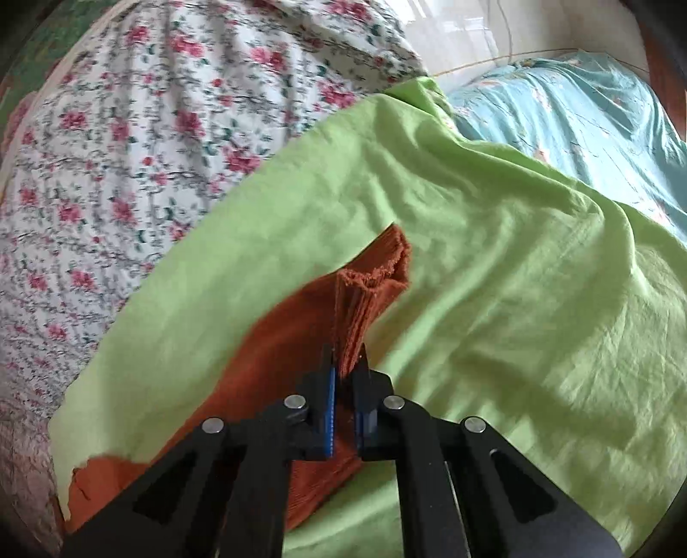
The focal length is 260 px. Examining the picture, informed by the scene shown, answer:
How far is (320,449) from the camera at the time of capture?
0.065m

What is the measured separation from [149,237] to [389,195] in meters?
0.296

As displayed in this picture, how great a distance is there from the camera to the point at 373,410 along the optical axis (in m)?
0.078

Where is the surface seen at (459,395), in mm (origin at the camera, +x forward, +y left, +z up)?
(108, -56, -53)

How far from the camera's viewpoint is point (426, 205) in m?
0.184

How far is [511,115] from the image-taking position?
1.601 feet

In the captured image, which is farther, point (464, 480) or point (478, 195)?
point (478, 195)

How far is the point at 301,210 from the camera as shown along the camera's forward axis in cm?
23.6

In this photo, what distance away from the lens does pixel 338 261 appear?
18.8 centimetres

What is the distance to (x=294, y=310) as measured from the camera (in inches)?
7.06

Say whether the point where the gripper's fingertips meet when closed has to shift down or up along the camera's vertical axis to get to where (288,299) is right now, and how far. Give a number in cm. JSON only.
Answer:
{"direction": "up", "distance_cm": 2.6}

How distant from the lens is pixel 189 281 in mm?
258

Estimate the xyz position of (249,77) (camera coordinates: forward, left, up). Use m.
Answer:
(0.222, 0.105, 0.239)

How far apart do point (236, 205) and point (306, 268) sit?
5.39 inches

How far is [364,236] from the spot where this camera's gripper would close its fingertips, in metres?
0.096

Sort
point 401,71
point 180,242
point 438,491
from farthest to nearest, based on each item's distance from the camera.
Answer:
1. point 180,242
2. point 401,71
3. point 438,491

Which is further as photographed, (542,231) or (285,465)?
(542,231)

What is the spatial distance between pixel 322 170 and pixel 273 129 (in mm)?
92

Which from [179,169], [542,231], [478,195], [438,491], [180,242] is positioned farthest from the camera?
[180,242]

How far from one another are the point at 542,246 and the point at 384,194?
0.128 metres

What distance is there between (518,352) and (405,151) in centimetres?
18.6

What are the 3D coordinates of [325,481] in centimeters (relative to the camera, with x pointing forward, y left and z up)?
(10.9, 0.8, -10.3)

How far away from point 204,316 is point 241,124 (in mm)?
216

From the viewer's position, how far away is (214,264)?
0.253 m

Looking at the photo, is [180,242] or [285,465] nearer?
[285,465]

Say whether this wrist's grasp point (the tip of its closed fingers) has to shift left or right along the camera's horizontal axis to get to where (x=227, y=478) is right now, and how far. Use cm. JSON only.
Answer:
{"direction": "left", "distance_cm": 3.3}

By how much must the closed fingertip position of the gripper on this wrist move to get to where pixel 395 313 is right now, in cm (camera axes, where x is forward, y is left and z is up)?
(2.3, -3.1, 1.9)
